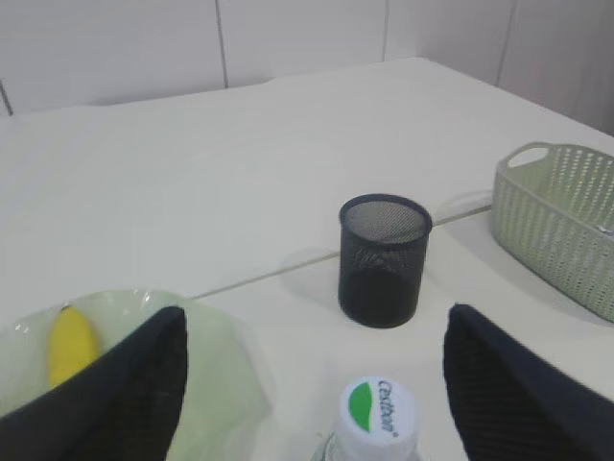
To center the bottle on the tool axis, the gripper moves 2.3 cm right and 6.5 cm down.
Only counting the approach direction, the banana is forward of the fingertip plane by 20.1 cm.
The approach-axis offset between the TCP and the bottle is 3.5 cm.
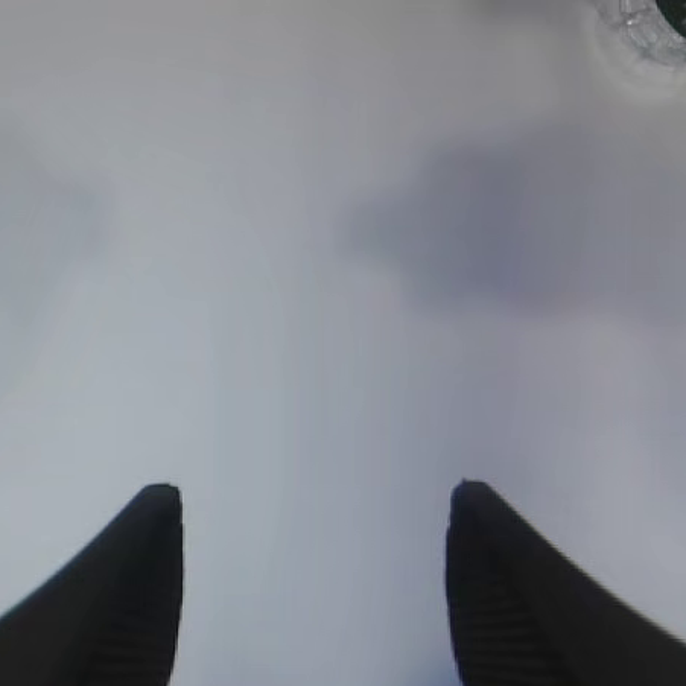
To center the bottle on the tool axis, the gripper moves 13.7 cm right and 7.8 cm up.
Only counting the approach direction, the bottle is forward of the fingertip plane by 20.8 cm.
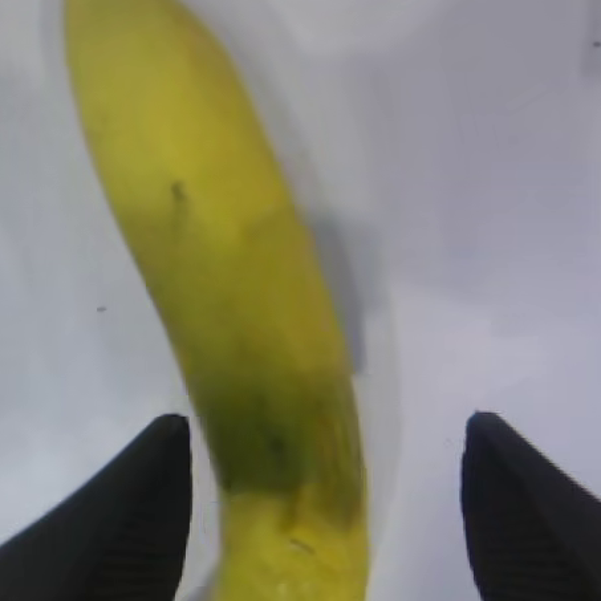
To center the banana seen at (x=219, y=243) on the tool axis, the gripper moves 1.9 cm left and 3.9 cm up.
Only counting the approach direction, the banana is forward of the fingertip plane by 0.8 cm.
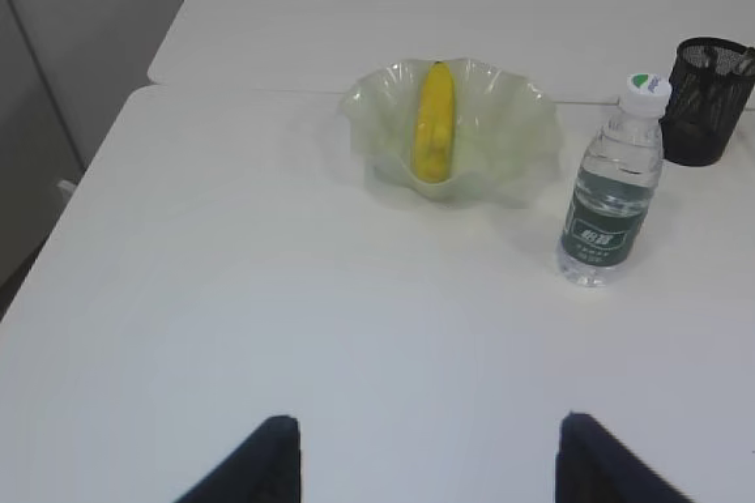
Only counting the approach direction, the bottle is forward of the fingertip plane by 37.0 cm.
